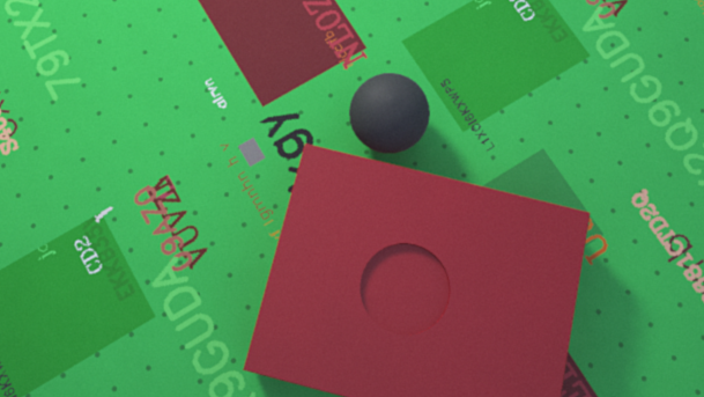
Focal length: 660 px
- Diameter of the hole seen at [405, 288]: 5 centimetres
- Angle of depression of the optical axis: 79 degrees
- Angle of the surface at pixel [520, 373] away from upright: 90 degrees
